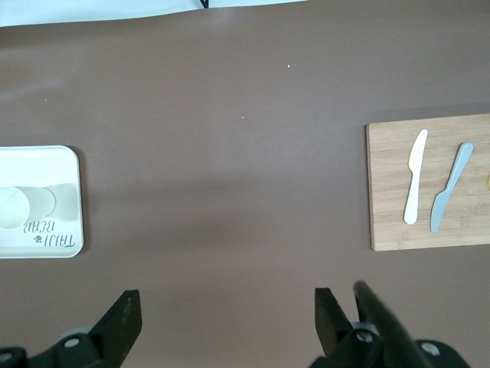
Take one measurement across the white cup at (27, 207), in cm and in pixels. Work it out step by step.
True span ≈ 6.2 cm
Opposite edges: (27, 187), (27, 222)
Span in the image = 222 − 187 = 35 px
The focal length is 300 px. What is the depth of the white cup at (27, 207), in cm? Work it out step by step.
Depth = focal length × true span ÷ span in the image = 300 × 6.2 ÷ 35 = 53.1 cm
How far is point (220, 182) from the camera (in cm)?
57.0
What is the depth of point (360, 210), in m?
0.565
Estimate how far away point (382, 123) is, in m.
0.537
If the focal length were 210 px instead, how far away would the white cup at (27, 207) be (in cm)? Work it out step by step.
Depth = focal length × true span ÷ span in the image = 210 × 6.2 ÷ 35 = 37.2 cm
